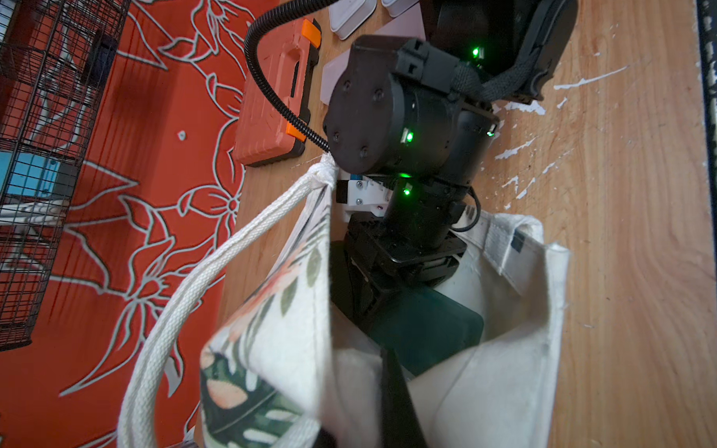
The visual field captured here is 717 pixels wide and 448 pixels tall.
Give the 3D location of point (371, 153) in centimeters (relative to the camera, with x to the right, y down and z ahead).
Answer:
(0.7, -3.3, 13.0)

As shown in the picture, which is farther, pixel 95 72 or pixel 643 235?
pixel 95 72

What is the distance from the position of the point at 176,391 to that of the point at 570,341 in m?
0.71

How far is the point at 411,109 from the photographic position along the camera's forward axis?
12.3cm

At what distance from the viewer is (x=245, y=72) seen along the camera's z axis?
67.6 cm

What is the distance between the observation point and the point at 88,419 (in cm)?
49.1

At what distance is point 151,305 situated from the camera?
0.55 metres

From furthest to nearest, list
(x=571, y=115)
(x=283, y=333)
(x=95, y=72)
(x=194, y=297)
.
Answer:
(x=95, y=72) → (x=571, y=115) → (x=194, y=297) → (x=283, y=333)

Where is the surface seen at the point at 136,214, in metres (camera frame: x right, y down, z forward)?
(-0.433, -0.018, 0.529)

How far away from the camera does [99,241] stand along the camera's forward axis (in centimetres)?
49.2

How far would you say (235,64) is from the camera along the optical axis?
25.90 inches

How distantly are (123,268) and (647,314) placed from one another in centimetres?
72.9

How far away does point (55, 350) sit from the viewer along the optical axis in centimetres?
45.9

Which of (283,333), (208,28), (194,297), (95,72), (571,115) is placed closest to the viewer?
(283,333)

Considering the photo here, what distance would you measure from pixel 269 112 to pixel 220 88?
242 millimetres

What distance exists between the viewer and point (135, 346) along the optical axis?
0.54 metres

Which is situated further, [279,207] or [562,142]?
[562,142]

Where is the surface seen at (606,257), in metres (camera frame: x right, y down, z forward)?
(0.193, 0.024, 0.202)

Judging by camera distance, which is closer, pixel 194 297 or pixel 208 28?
pixel 194 297

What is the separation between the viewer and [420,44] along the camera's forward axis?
0.12 m

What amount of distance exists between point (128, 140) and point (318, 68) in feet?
1.27

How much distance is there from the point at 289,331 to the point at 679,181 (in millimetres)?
277

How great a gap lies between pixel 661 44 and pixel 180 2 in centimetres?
79.5
